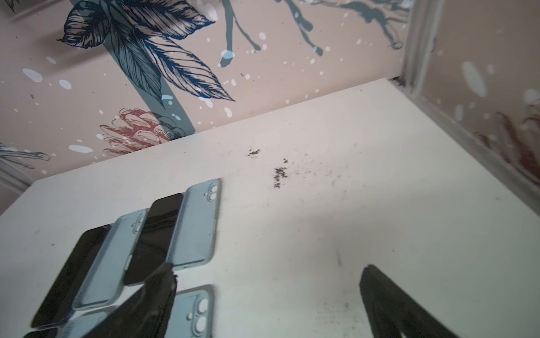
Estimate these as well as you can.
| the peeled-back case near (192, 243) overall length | 152 mm |
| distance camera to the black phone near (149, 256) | 313 mm |
